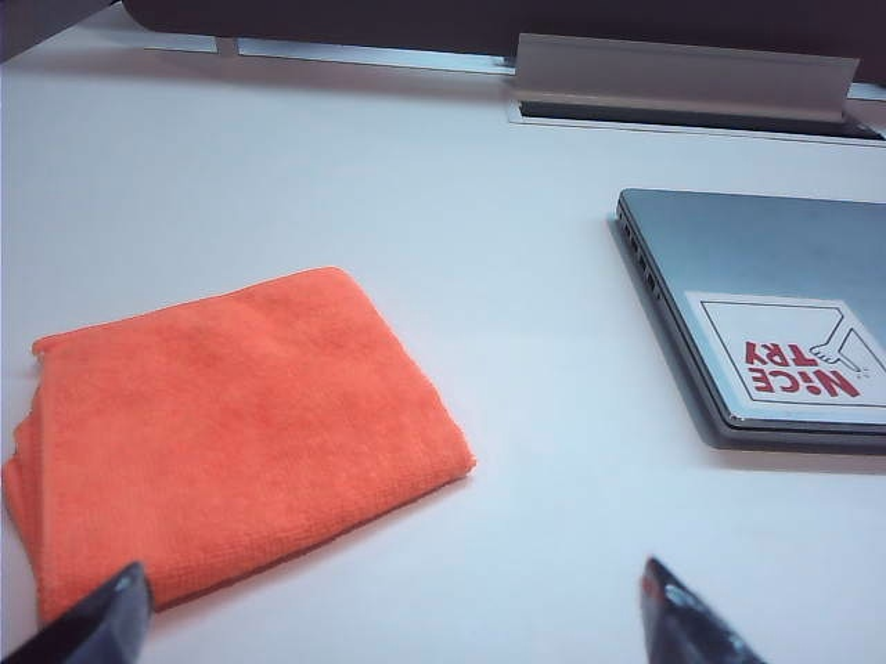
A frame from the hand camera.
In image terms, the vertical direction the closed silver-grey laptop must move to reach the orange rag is down.
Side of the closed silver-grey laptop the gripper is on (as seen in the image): left
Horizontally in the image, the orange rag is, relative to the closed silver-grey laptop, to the left.
